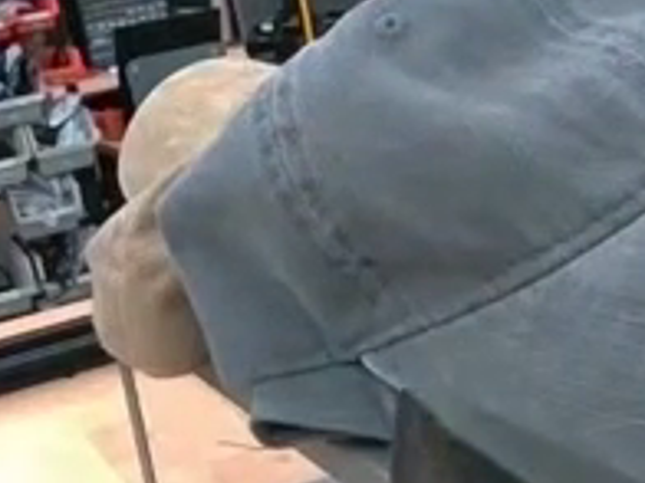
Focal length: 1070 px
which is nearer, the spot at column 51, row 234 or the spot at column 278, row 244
The spot at column 278, row 244.
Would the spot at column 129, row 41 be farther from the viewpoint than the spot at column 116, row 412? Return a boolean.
True
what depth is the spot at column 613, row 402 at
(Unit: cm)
~24.2 cm.
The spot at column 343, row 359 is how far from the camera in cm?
~28.9 cm.
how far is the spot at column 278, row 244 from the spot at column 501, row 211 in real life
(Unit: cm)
~5.9 cm.
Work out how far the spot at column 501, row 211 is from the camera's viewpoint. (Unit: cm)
~26.2 cm.
